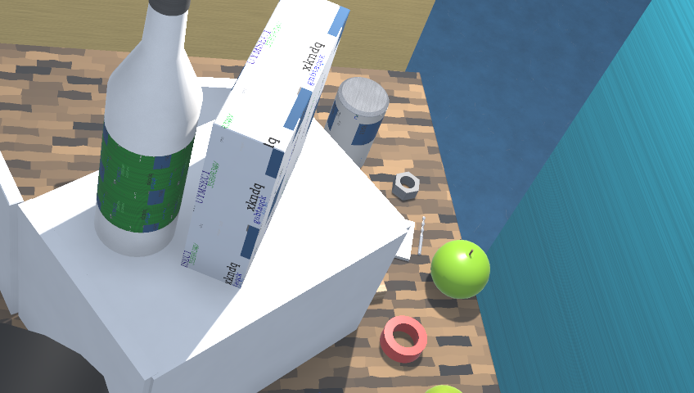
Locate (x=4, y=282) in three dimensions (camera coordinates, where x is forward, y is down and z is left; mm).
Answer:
(1059, 91, 362)

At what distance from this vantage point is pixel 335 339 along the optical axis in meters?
1.155

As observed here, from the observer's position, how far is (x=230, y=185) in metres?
0.824

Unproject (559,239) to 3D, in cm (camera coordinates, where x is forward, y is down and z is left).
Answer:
(167.5, 7.2, -35.5)

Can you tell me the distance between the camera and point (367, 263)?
1.013 meters

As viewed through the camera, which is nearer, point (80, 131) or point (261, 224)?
point (261, 224)

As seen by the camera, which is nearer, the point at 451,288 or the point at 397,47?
the point at 451,288

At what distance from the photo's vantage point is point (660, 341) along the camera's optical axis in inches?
54.86

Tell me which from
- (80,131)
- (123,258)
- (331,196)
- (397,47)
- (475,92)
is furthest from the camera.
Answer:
(475,92)

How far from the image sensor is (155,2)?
0.713 metres

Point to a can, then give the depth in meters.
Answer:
(357, 116), 1.230 meters

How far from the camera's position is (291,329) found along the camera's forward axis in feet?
3.321

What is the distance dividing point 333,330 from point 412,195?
0.269 m

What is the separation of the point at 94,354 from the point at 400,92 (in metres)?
0.663

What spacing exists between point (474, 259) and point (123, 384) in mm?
475

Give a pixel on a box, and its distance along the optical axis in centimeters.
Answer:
[261, 137], 77.8 centimeters

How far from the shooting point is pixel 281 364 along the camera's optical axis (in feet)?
3.560

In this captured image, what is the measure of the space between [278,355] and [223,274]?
0.165 meters

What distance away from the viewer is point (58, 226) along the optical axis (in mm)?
924
